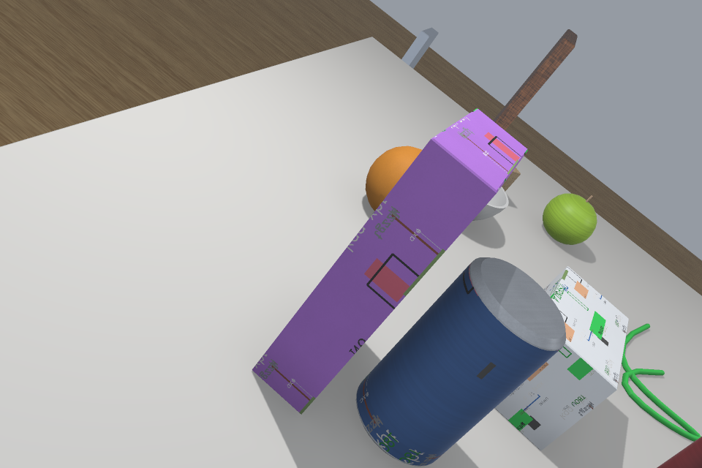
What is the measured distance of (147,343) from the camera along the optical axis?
35.3cm

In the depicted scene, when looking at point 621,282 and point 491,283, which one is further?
point 621,282

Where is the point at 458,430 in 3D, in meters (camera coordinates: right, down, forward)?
(0.061, 0.112, 0.376)

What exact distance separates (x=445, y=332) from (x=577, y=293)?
0.220 meters

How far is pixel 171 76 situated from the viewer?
7.647 feet

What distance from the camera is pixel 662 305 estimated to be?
89.6 cm

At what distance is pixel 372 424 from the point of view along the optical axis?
1.275ft

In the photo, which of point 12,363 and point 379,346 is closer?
point 12,363

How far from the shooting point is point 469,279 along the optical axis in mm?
352

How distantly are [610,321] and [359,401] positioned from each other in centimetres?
24.1

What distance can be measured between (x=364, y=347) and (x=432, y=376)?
0.102 metres

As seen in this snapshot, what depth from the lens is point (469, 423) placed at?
0.374 meters

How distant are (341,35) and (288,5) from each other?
35.3 centimetres

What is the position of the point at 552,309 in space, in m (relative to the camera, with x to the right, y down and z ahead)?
(0.113, 0.042, 0.370)

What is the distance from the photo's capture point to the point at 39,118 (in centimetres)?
174.9

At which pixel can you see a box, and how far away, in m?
[390, 255], 0.324 m

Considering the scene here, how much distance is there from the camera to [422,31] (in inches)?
125.62

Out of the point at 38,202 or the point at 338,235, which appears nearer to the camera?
the point at 38,202
